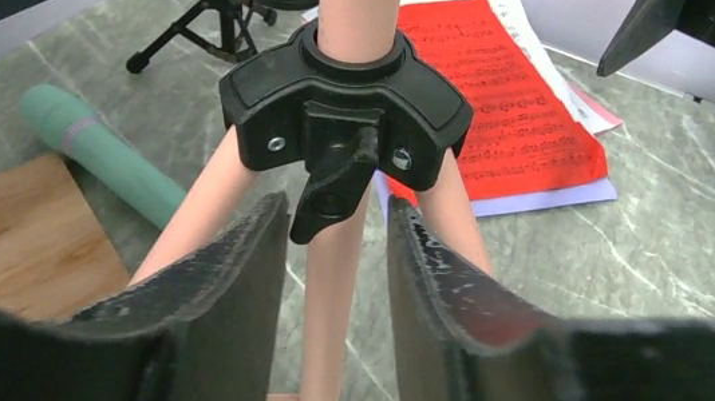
- which direction does the red page need to be dragged to reach the wooden board at 4,245, right or left?
- Left.
- Within the camera frame, is the red page situated up or down from the wooden board at 4,245?
- Up.
- Picture the gripper moving 20 cm forward the way it points: would its fingertips end up past the wooden board at 4,245? (Y/N)
- Y.
